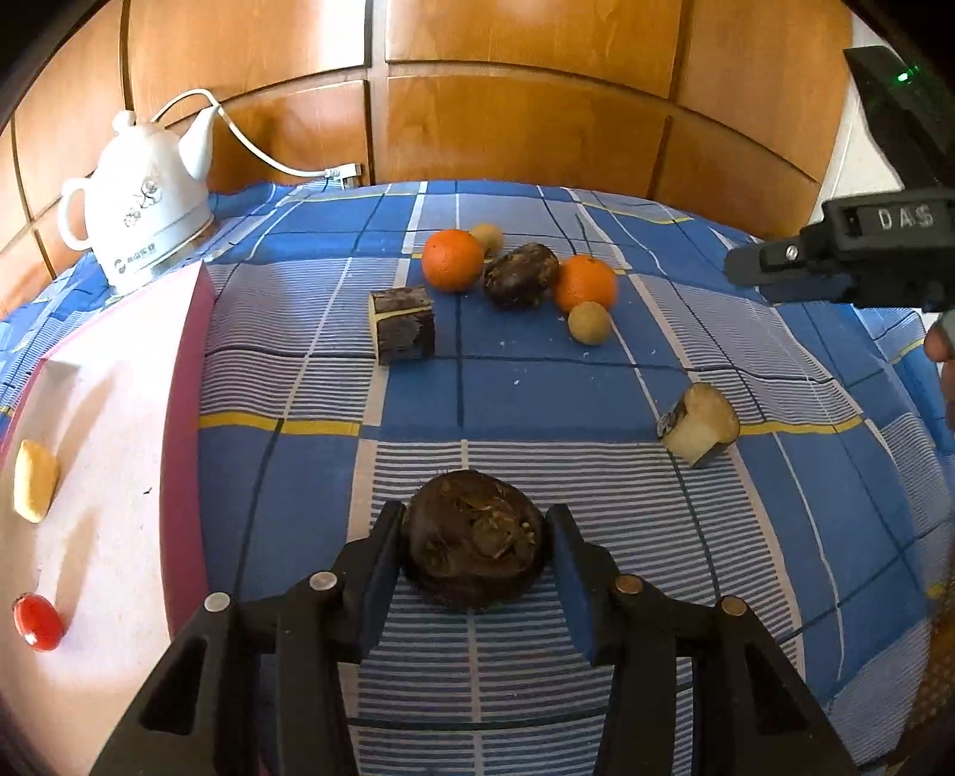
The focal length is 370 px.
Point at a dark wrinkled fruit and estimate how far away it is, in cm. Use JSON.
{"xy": [476, 537], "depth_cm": 9.8}
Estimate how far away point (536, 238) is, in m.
0.280
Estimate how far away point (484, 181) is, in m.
0.407
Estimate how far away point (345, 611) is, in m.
0.066
